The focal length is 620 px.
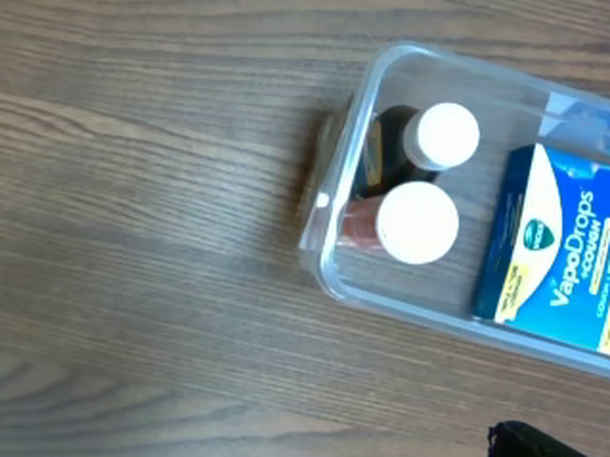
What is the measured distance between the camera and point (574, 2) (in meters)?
0.46

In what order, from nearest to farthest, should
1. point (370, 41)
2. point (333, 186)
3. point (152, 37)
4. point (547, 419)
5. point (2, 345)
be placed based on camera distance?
point (333, 186) < point (2, 345) < point (152, 37) < point (370, 41) < point (547, 419)

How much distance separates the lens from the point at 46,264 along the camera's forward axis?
36.6 cm

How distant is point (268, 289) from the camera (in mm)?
401

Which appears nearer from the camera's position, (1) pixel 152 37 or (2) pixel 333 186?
(2) pixel 333 186

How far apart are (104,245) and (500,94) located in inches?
9.59

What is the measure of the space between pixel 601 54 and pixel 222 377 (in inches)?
13.14

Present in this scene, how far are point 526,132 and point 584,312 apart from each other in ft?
0.38

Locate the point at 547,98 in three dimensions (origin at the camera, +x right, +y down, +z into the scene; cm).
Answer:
(12.3, -6.8, 35.0)

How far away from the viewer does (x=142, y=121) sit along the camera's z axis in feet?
1.25

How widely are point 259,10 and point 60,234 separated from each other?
0.19 metres

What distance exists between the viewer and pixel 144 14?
0.38 metres

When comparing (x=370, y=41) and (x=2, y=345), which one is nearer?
(x=2, y=345)

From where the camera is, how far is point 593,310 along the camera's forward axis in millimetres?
413

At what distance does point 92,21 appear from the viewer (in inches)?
14.77

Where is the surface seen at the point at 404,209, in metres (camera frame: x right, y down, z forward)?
(0.040, -0.008, 0.275)

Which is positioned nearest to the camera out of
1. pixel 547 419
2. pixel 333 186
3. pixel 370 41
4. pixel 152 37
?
pixel 333 186

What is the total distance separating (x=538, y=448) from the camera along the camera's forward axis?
0.09m

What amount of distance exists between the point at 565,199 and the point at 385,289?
0.12 m

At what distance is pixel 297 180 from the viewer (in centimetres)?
40.7

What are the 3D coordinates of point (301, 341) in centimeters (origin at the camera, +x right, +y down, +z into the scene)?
(-0.4, 7.2, 40.6)

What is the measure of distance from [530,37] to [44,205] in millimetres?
339

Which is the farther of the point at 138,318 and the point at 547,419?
the point at 547,419
